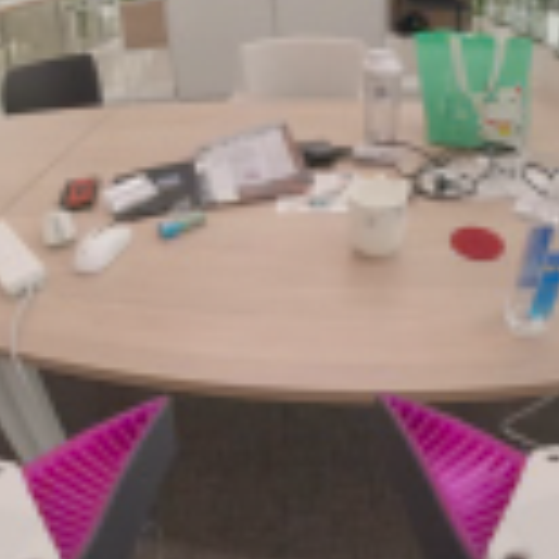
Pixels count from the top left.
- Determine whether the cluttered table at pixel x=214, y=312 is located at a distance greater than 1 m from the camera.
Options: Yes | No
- No
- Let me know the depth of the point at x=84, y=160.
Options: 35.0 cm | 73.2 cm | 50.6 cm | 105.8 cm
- 105.8 cm
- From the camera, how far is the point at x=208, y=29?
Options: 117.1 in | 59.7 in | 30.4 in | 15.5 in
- 117.1 in
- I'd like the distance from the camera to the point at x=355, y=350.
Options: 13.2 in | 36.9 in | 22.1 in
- 22.1 in
